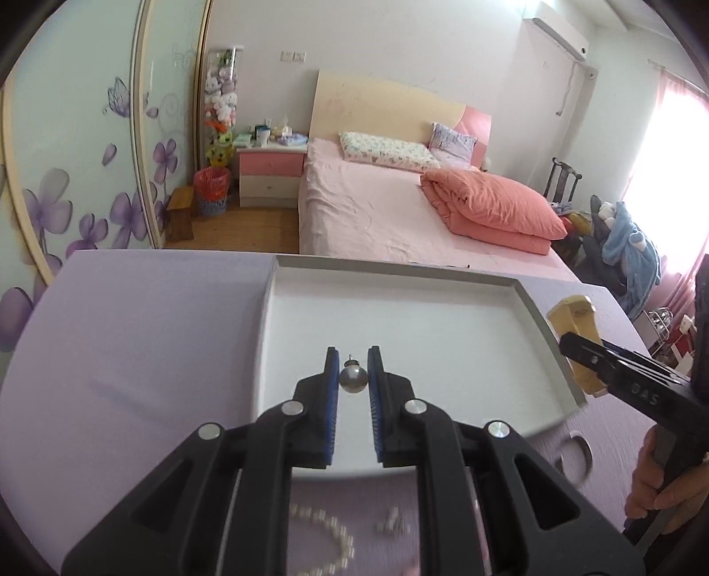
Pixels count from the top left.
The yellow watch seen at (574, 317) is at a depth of 16.7 centimeters.
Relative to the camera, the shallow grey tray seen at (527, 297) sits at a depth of 31.2 centimeters.
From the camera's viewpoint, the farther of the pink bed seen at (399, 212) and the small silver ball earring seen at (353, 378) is the pink bed.
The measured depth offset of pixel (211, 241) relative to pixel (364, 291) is 113.4 centimeters.
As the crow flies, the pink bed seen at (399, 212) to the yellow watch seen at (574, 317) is 104.5 centimeters.
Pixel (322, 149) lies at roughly 159.1 centimeters from the camera.
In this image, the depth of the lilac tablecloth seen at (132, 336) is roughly 19.9 centimeters.
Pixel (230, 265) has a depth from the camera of 29.6 centimeters.
